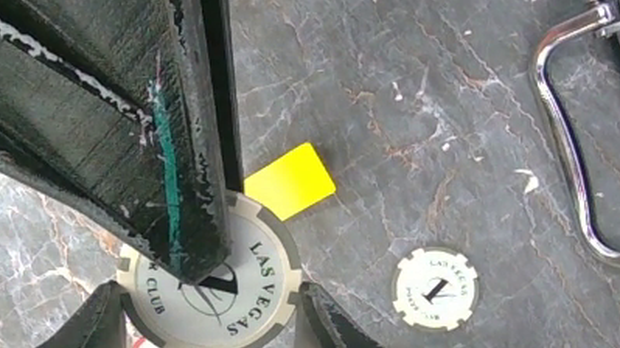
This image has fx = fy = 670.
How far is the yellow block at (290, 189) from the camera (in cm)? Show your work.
Real size ≈ 2.4 cm
Edges: (275, 162), (302, 210)
Size in pixels = √((302 − 275)² + (210 − 162)²) = 55 px
Depth = focal length × real size / size in pixels = 670 × 2.4 / 55 = 29.2 cm
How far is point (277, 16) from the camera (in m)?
0.316
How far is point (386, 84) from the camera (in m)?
0.312
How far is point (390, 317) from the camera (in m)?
0.313
